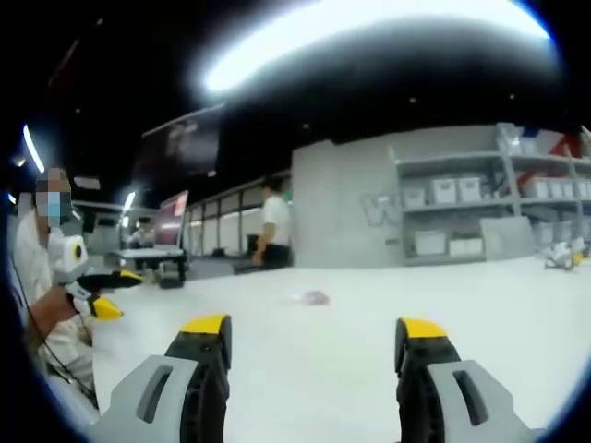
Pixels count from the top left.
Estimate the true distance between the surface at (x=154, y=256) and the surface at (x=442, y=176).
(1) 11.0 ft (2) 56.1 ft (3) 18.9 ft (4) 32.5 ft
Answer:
1
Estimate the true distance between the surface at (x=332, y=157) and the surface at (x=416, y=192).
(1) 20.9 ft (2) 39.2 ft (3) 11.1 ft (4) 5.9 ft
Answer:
4
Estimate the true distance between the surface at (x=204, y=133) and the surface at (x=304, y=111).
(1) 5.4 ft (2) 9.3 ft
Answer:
2
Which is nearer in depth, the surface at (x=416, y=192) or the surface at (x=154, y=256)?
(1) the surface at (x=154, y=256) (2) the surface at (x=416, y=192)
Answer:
1
